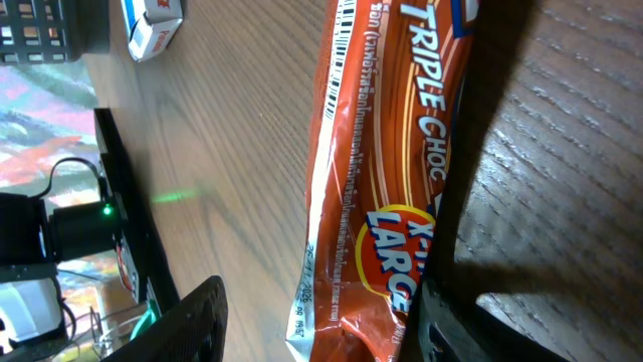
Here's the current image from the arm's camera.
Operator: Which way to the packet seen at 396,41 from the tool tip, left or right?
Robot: right
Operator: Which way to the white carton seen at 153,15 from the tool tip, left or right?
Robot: left
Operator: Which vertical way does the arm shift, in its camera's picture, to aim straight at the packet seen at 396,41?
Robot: up
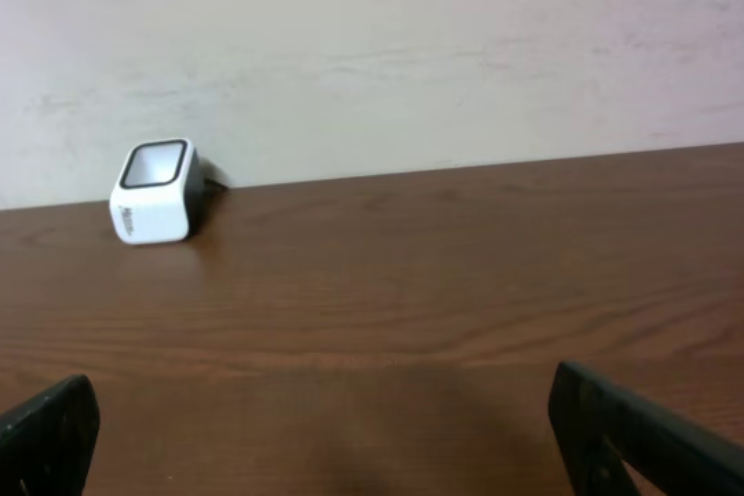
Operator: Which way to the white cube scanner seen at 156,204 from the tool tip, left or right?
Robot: left
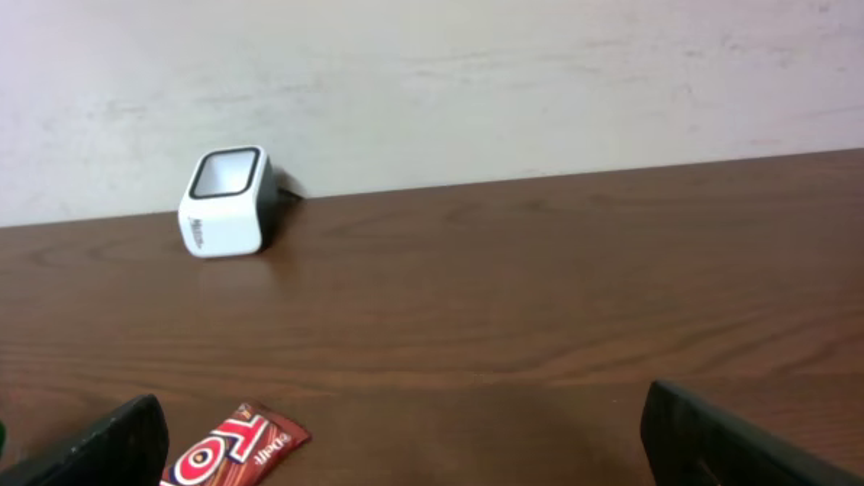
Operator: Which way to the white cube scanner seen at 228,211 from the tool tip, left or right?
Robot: left
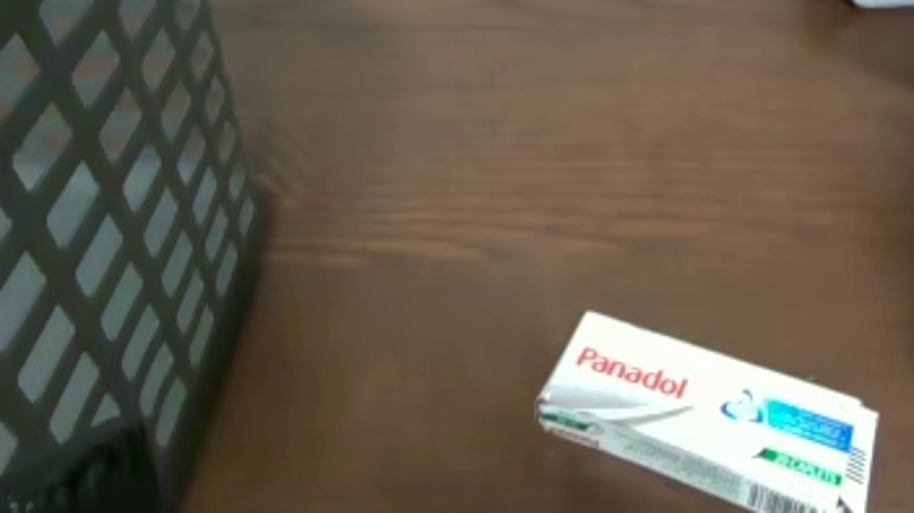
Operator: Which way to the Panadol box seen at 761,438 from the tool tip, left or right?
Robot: right
